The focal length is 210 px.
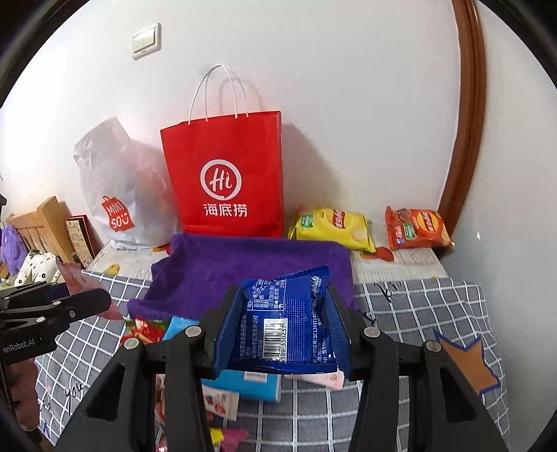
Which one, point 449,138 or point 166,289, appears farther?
point 449,138

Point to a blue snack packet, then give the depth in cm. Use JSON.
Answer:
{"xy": [289, 323], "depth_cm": 9.9}

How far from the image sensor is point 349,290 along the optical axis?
32.0cm

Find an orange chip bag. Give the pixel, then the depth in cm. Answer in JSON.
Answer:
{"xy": [416, 228], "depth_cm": 45.7}

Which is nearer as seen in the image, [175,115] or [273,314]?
[273,314]

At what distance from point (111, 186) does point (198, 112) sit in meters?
0.25

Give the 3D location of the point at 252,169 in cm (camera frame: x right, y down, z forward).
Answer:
(-5.5, -12.0, 37.0)

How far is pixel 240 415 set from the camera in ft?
0.64

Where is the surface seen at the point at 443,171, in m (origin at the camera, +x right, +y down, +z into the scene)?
(0.439, -0.179, 0.448)

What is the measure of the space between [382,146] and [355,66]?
200 millimetres

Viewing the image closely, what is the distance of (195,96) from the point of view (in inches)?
14.83

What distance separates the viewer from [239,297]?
10.9cm

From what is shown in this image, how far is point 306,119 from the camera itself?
416 mm

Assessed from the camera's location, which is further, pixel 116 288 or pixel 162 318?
pixel 116 288

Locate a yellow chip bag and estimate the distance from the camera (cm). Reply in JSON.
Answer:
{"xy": [334, 229], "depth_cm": 45.4}

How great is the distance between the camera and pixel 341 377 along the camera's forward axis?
233mm

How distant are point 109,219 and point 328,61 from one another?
0.62m

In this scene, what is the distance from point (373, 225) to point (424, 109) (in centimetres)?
34.3

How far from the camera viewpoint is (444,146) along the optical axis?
0.41 meters

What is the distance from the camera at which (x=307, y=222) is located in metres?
0.46
